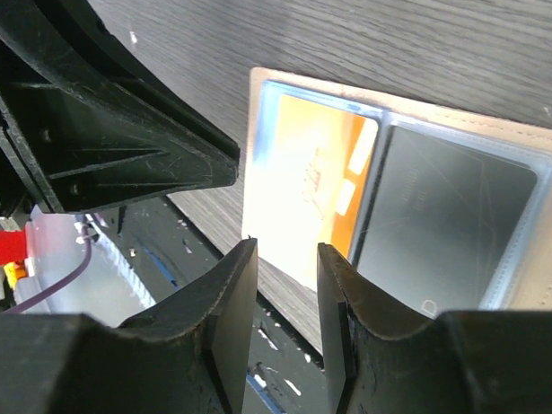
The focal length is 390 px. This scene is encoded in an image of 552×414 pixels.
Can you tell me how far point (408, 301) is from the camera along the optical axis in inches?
6.26

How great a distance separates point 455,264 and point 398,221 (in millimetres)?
27

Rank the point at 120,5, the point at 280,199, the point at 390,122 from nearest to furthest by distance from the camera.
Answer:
the point at 390,122, the point at 280,199, the point at 120,5

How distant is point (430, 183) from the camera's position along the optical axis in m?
0.143

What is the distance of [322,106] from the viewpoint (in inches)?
6.85

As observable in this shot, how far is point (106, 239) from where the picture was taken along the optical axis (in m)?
0.421

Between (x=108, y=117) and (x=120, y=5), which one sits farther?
(x=120, y=5)

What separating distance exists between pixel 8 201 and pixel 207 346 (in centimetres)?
13.4

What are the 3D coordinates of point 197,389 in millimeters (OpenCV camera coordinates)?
(-12, 29, 62)

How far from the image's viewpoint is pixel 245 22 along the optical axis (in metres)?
0.208

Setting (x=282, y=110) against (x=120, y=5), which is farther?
(x=120, y=5)

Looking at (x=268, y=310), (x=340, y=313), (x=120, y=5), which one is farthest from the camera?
(x=120, y=5)

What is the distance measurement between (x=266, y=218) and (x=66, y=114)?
109mm

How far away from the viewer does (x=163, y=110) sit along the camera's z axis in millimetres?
170

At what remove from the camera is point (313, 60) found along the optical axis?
0.179m

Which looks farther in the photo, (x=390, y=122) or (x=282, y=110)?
(x=282, y=110)

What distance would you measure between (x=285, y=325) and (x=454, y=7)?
0.601ft

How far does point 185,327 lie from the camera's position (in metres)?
0.069

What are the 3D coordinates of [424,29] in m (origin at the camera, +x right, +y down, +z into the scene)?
(0.055, -0.065, 0.140)

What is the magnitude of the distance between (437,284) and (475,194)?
0.126 ft

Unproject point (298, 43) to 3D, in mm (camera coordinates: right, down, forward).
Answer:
(11, -78, 184)

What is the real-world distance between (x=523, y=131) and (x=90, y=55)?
160 millimetres

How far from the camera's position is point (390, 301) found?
86mm
